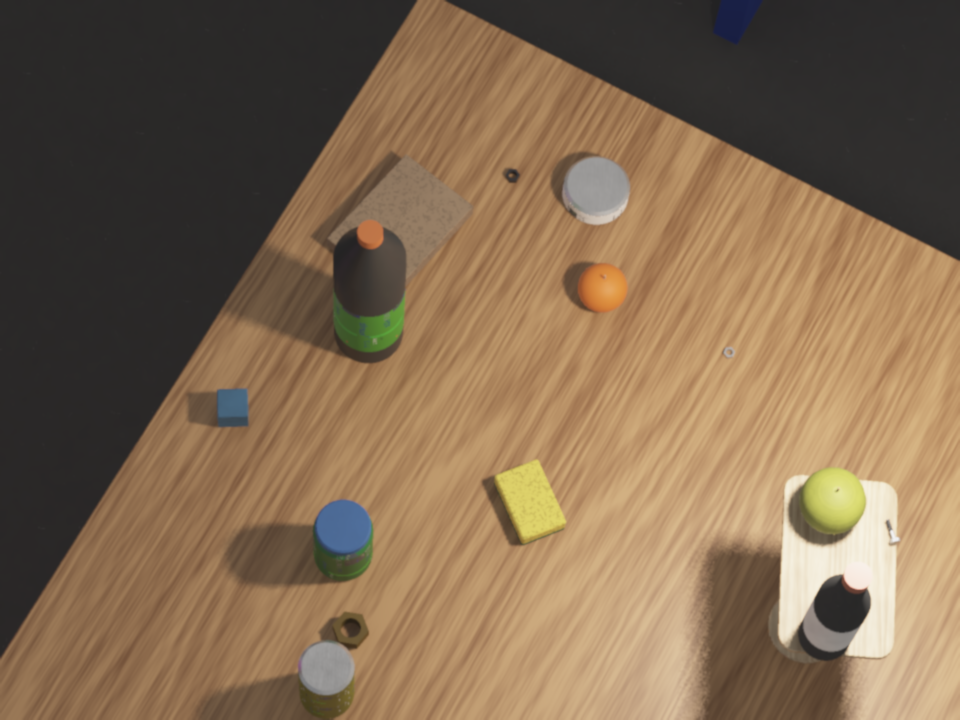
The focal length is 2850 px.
- the jar @ (343, 540) distance from viewpoint: 3.4 meters.
- the can @ (596, 190) z distance from camera: 3.7 meters.
- the nut @ (350, 619) camera depth: 3.5 meters.
- estimated depth of the point at (821, 344): 3.6 meters.
